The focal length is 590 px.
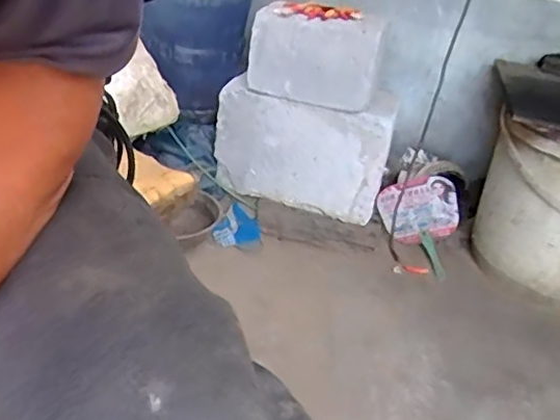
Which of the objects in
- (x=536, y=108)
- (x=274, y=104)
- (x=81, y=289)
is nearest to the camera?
(x=81, y=289)

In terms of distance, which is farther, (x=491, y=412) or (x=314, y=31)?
(x=314, y=31)

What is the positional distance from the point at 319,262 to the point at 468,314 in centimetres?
27.6

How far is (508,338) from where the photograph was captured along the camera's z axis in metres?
0.962

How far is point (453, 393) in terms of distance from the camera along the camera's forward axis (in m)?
0.859

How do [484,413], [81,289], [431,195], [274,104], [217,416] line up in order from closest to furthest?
1. [217,416]
2. [81,289]
3. [484,413]
4. [274,104]
5. [431,195]

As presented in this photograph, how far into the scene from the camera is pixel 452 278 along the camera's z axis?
1.092 metres

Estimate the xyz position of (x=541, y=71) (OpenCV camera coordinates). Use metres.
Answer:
(0.450, -0.239, 1.037)

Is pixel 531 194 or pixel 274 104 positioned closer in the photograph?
pixel 531 194

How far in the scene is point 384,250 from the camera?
1.168m

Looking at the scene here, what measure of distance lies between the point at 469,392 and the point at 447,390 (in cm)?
3.1

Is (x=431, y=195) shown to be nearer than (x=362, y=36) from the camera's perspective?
No

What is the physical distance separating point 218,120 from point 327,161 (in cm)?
24.3

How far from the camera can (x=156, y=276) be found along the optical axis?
208mm

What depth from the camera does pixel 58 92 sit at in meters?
0.251

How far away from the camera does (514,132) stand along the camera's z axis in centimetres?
93.1

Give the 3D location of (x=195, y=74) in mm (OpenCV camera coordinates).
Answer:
(-173, -279, 1203)

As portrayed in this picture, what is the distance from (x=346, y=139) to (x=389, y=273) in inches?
10.42

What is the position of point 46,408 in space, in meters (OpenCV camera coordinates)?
(-0.064, 0.055, 0.160)

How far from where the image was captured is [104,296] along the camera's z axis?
19.6 centimetres

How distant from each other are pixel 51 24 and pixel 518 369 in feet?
2.884

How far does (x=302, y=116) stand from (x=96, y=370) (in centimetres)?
98.9

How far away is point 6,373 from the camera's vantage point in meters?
0.173
